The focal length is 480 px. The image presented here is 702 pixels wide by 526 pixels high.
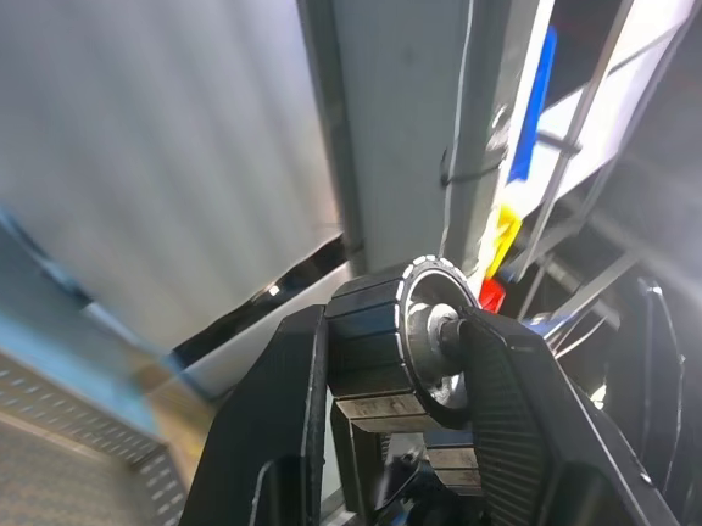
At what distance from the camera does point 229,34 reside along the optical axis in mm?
584

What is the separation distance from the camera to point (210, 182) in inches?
27.95

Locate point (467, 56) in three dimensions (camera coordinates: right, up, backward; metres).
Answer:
(0.077, 0.138, -0.317)

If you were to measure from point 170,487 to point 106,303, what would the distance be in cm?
38.3

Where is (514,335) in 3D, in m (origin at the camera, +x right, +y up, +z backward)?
(0.027, -0.012, -0.080)

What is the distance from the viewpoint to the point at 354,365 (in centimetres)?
9.7

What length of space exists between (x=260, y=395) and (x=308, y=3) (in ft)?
1.493

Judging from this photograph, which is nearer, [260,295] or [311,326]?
[311,326]

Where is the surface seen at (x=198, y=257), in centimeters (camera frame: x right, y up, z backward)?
(-25.2, 0.8, -78.3)

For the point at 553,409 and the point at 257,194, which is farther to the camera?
the point at 257,194

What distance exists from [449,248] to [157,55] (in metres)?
0.404

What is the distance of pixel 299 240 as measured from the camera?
0.899m

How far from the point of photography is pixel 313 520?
62 mm

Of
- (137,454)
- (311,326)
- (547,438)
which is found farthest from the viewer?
(137,454)

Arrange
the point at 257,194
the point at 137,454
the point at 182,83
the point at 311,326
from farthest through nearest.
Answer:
the point at 257,194 → the point at 182,83 → the point at 137,454 → the point at 311,326

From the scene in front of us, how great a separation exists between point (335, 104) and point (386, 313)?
484mm

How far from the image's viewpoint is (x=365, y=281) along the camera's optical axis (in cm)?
10.5

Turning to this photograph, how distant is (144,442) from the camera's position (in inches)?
17.32

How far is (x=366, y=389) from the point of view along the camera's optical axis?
0.097 meters

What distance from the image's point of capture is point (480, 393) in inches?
3.27

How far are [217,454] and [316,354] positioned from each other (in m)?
0.022

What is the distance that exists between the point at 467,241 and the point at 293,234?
1.560 ft
